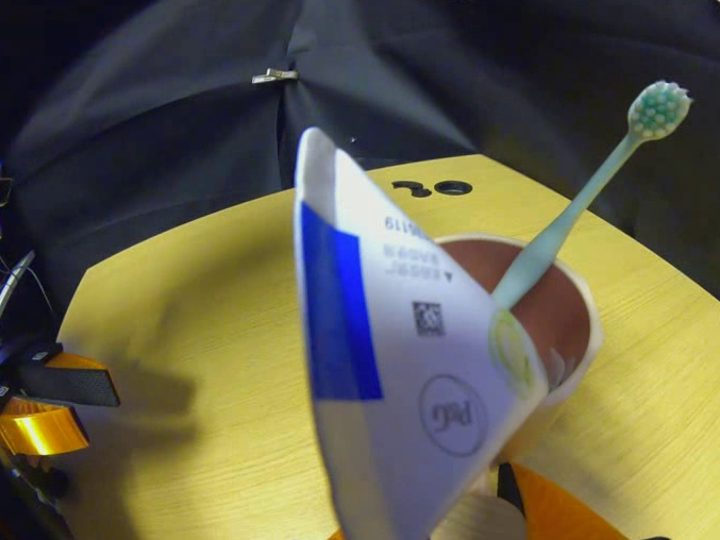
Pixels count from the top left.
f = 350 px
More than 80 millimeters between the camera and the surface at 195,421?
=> Yes.
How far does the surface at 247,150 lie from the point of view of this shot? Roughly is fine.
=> I'd say 832 millimeters.
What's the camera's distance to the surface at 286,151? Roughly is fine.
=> Looks like 852 millimeters.
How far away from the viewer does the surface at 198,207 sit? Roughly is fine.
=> Roughly 937 millimeters from the viewpoint.
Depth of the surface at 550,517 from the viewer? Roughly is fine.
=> The depth is 66 millimeters.
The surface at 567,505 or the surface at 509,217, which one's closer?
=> The surface at 567,505, it seems.
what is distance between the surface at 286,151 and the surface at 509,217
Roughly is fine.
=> Roughly 678 millimeters in a straight line.
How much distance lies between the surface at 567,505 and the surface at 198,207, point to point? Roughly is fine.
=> approx 1079 millimeters
